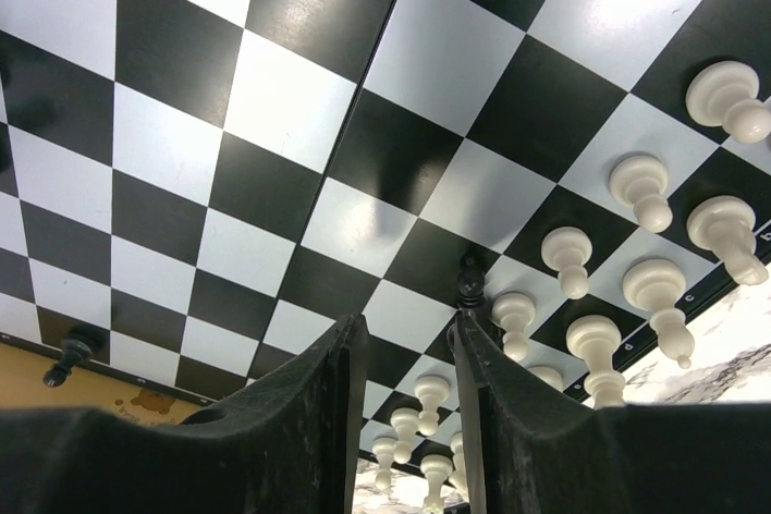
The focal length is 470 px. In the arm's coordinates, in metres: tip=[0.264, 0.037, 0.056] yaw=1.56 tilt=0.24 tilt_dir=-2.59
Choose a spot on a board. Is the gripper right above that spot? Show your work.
Board: pixel (289, 163)
Going straight down, the gripper lands at: (421, 270)
Offset right in the picture ≈ -0.040 m
Offset up in the picture ≈ 0.042 m
Picture right, in the arm's axes = (cos(yaw), sin(yaw)) = (cos(1.56), sin(1.56)) = (0.011, 1.000)
Picture up, in the arm's axes = (-sin(yaw), cos(yaw)) = (-1.000, 0.011)
Move = offset right × picture right + offset up × picture up = -0.040 × (0.011, 1.000) + 0.042 × (-1.000, 0.011) = (-0.042, -0.040) m
Target = tip + move = (0.264, 0.037) + (-0.042, -0.040) = (0.222, -0.003) m
Length of the move = √((-0.042)² + (-0.040)²) = 0.058 m
Lined up (within 0.02 m)? 0.058 ≥ 0.02, so no
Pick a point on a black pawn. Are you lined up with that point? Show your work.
Black pawn: pixel (470, 278)
Going straight down, the gripper lands at: (421, 270)
Offset right in the picture ≈ 0.018 m
Offset up in the picture ≈ 0.002 m
Picture right, in the arm's axes = (cos(yaw), sin(yaw)) = (cos(1.56), sin(1.56)) = (0.011, 1.000)
Picture up, in the arm's axes = (-sin(yaw), cos(yaw)) = (-1.000, 0.011)
Move = offset right × picture right + offset up × picture up = 0.018 × (0.011, 1.000) + 0.002 × (-1.000, 0.011) = (-0.002, 0.018) m
Target = tip + move = (0.264, 0.037) + (-0.002, 0.018) = (0.262, 0.055) m
Length of the move = √((-0.002)² + 0.018²) = 0.018 m
Lined up (within 0.02 m)? 0.018 < 0.02, so yes
